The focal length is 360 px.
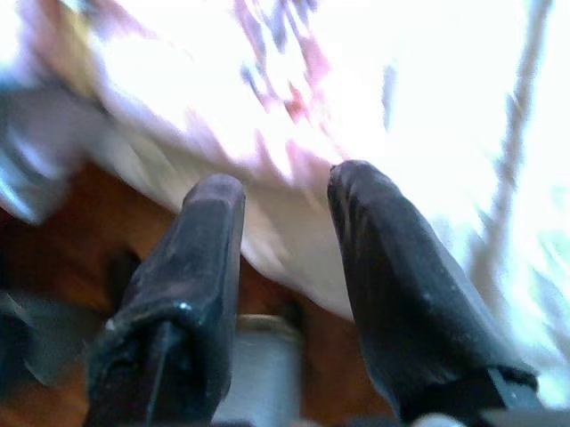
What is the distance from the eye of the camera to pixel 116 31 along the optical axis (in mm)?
191

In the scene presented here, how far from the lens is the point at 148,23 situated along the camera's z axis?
19.2 cm

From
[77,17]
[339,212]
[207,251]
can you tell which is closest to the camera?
[207,251]

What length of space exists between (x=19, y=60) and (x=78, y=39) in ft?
0.104

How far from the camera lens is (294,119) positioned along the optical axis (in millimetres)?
214

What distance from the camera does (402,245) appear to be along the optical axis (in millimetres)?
61

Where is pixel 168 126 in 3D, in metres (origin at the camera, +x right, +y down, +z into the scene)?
(-0.068, -0.050, 0.214)

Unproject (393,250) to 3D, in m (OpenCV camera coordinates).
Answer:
(0.019, 0.007, 0.061)

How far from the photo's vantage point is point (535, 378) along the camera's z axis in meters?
0.064

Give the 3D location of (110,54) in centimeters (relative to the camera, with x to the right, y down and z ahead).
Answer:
(-9.5, -8.6, 19.6)

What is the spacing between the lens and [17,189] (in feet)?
0.784

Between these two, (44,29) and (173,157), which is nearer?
(44,29)

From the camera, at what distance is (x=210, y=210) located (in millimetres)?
70

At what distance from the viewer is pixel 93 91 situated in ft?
0.700

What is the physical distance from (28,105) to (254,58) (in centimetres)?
13.7

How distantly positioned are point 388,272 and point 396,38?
0.213 metres

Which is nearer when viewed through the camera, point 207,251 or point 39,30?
point 207,251

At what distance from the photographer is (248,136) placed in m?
0.217

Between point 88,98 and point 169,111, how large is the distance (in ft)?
0.205

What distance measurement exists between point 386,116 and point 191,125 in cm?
12.1

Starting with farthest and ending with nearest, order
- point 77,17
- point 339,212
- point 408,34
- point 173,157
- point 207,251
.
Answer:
1. point 173,157
2. point 408,34
3. point 77,17
4. point 339,212
5. point 207,251

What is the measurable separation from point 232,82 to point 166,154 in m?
0.087
